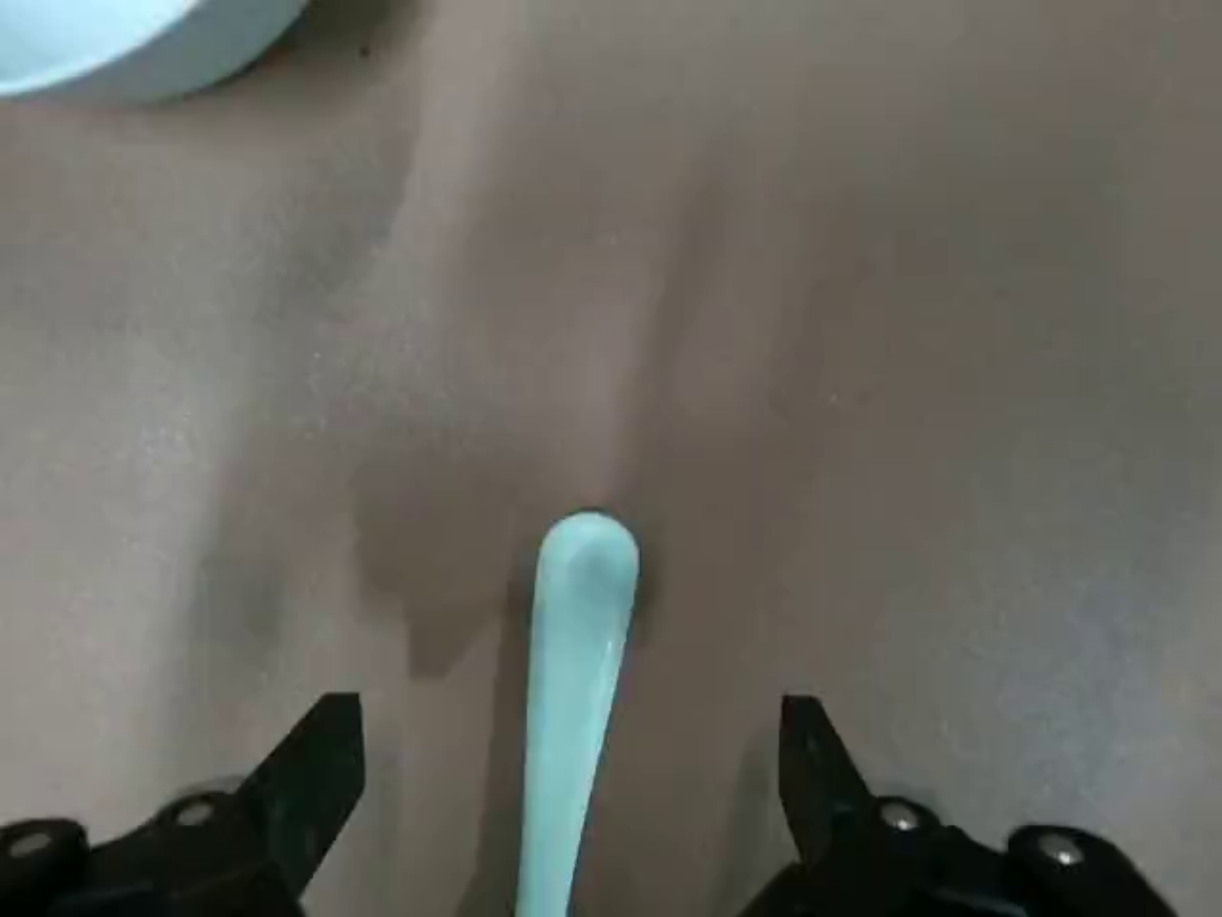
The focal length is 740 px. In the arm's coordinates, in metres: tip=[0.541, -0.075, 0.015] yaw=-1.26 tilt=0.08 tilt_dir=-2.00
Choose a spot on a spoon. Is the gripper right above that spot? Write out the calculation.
Spoon: at (575, 660)
Where the gripper would land: (575, 684)
Error right in the image ≈ 0.000 m
Error up in the image ≈ 0.006 m
Image right, in the arm's axes = (cos(yaw), sin(yaw)) = (cos(-1.26), sin(-1.26)) = (0.306, -0.952)
Image up, in the arm's axes = (-sin(yaw), cos(yaw)) = (0.952, 0.306)
Move = error right * image right + error up * image up = 0.000 * (0.306, -0.952) + 0.006 * (0.952, 0.306) = (0.006, 0.002) m
Target = tip + move = (0.541, -0.075) + (0.006, 0.002) = (0.547, -0.073) m
Length of the move = sqrt(0.006^2 + 0.002^2) = 0.006 m
Lined up (within 0.02 m)? 0.006 < 0.02, so yes
